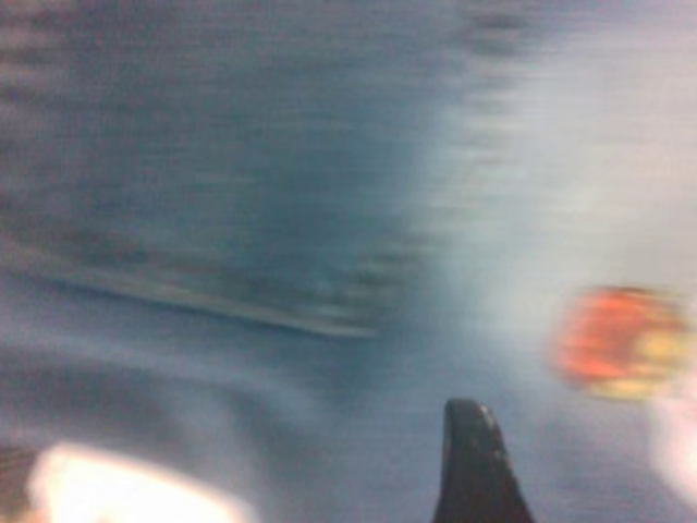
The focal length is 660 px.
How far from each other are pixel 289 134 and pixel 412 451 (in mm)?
125

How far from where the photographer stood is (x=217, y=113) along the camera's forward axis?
0.28 meters

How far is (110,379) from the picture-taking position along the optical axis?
31.8cm

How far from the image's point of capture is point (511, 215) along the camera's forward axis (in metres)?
0.20

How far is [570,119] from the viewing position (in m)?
0.19

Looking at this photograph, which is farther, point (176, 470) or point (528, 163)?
point (176, 470)

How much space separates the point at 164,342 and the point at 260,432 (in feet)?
0.22

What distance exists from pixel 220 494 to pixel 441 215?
0.477 feet

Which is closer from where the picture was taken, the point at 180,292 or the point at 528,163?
the point at 528,163

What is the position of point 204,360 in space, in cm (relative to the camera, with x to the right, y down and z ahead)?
(-5.8, 3.9, 27.8)

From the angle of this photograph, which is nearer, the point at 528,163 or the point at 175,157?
the point at 528,163

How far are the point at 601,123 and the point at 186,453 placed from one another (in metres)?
0.21

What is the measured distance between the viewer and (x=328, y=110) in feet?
0.79

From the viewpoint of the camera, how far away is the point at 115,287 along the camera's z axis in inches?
12.59

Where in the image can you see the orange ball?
[620, 343]

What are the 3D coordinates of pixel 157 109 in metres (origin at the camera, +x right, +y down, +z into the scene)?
(-0.085, -0.072, 0.306)

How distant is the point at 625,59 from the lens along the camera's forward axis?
0.592 feet

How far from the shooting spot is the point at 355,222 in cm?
23.2
